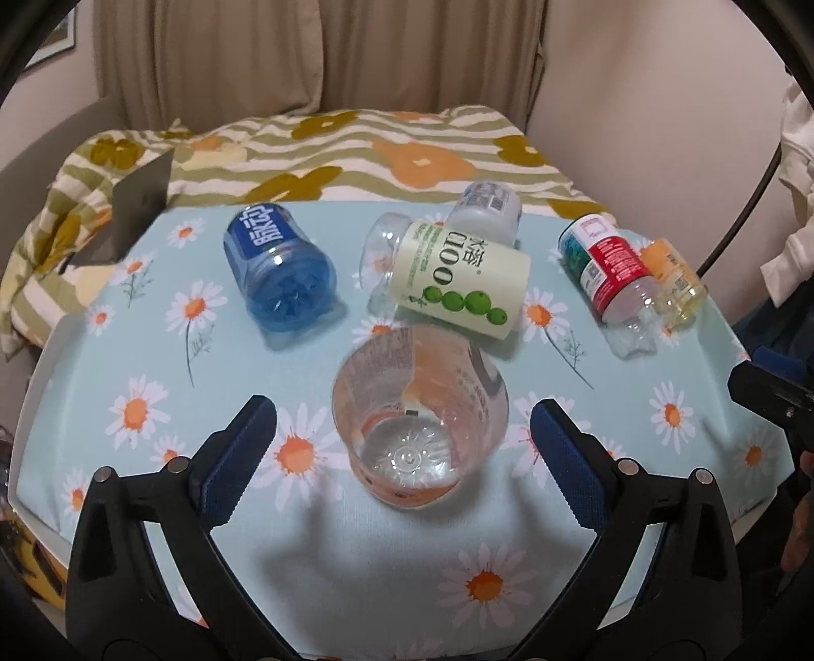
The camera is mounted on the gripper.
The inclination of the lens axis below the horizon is 53°.
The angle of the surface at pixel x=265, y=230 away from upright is 87°.
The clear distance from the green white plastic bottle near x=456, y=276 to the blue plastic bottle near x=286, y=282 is 1.7 centimetres.
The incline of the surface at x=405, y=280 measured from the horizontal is 70°.
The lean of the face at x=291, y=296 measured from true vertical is 4°.
